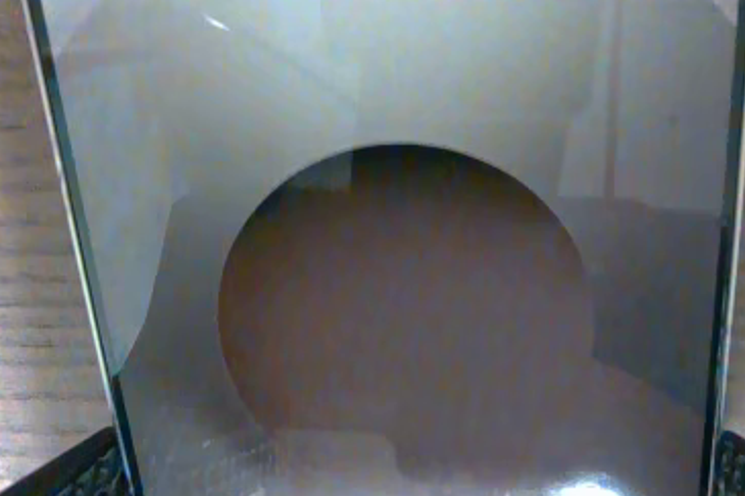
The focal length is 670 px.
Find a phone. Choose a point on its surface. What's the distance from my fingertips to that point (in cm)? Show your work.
Where the fingertips would meet: pixel (416, 470), depth ≈ 9.5 cm
Phone: pixel (392, 70), depth ≈ 7.6 cm
Ahead = object depth − fingertip depth = 7.6 − 9.5 = -1.9 cm
Right of the fingertips ≈ -0.3 cm
Down from the fingertips ≈ -5.3 cm
Straight-line distance = √(ahead² + right² + down²) = √((-1.9)² + (-0.3)² + (-5.3)²) = 5.6 cm
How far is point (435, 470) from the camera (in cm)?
9.2
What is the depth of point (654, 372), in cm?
8.7
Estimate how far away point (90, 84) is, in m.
0.077
